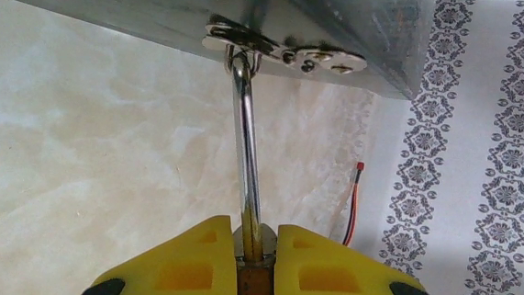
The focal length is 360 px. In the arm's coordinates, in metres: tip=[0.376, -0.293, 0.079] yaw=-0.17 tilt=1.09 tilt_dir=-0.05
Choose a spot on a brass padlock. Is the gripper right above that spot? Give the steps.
Brass padlock: at (255, 291)
Going straight down, the gripper lands at: (90, 181)
Gap right in the image ≈ -0.017 m (measured parallel to the ground, though from here the point appears right of the landing spot)
Gap up in the image ≈ 0.004 m
Image right, in the arm's axes = (cos(yaw), sin(yaw)) = (cos(-0.17), sin(-0.17)) = (0.986, -0.169)
Image up, in the arm's axes = (-sin(yaw), cos(yaw)) = (0.169, 0.986)
Move = gap right · image right + gap up · image up = -0.017 · (0.986, -0.169) + 0.004 · (0.169, 0.986) = (-0.016, 0.007) m
Target = tip + move = (0.376, -0.293) + (-0.016, 0.007) = (0.360, -0.286) m
Length of the move = √((-0.016)² + 0.007²) = 0.017 m
Lined up (within 0.02 m)? 0.017 < 0.02, so yes
